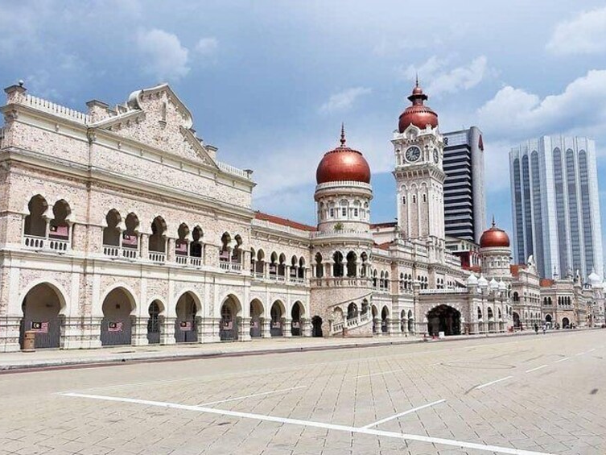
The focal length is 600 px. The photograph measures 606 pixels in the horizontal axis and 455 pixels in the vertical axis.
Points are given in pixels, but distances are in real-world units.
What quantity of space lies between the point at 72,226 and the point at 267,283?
19.1 metres

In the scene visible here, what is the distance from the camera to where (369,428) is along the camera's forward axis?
8.61 m

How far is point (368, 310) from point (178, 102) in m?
23.7

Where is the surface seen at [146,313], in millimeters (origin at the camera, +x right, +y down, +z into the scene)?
(-8411, 4639, 32270)

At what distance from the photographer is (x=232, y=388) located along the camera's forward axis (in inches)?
514

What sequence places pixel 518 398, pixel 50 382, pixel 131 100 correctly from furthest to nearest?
1. pixel 131 100
2. pixel 50 382
3. pixel 518 398

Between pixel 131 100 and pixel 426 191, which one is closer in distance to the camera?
pixel 131 100

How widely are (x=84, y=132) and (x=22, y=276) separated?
316 inches

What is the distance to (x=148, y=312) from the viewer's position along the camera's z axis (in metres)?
32.9

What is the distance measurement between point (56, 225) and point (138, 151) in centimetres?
604

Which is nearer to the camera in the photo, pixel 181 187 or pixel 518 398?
pixel 518 398

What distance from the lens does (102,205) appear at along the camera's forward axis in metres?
30.3

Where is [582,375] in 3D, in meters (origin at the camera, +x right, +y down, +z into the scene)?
(7.86, 4.17, 17.02)

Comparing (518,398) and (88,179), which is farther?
(88,179)

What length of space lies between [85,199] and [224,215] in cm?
1104

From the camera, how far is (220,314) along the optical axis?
3978 cm

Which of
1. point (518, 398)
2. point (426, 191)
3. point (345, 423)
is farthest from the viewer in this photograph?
point (426, 191)

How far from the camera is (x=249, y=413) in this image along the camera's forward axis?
9.78m

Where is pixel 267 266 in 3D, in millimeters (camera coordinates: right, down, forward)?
(-2740, 2988, 46437)

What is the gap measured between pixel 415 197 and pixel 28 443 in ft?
231

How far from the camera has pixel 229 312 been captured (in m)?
41.8

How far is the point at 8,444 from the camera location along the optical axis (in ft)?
24.6

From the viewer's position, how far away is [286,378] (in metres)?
15.4
